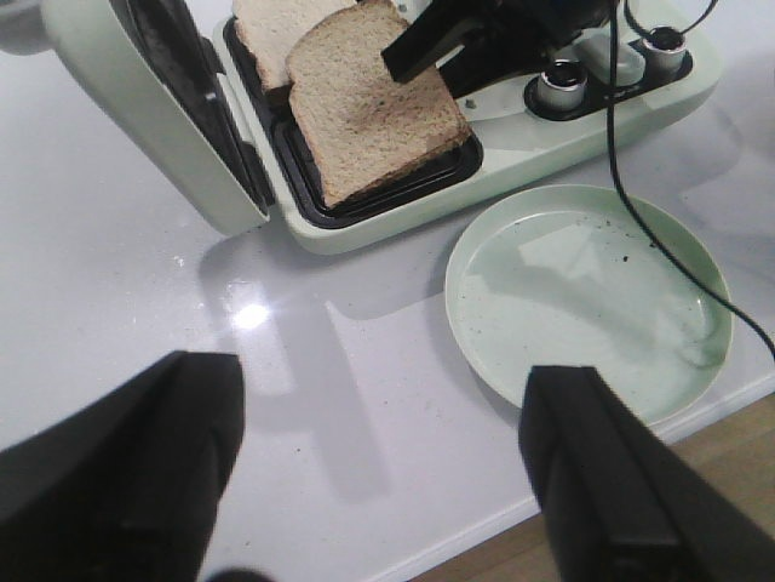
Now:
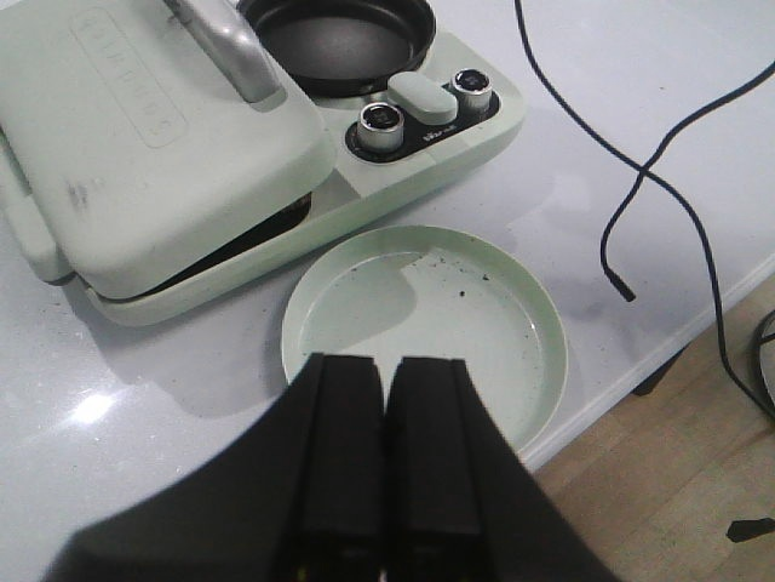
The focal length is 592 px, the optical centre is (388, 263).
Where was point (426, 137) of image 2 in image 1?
[608, 97]
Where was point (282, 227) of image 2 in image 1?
[450, 180]
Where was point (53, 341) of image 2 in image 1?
[254, 258]
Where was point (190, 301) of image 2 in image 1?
[369, 238]
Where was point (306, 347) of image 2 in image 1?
[466, 291]
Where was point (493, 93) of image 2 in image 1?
[687, 54]
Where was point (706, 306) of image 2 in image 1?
out of view
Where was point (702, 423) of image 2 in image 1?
out of view
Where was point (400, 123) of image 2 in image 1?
[582, 81]
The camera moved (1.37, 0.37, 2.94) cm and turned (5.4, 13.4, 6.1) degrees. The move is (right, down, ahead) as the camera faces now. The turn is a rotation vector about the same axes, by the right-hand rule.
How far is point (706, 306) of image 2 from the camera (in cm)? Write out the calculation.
Same point in image 1: out of view, so can't triangulate
Depth: about 43.6 cm
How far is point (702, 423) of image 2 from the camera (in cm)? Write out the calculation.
Same point in image 1: out of view, so can't triangulate
Depth: about 119.5 cm
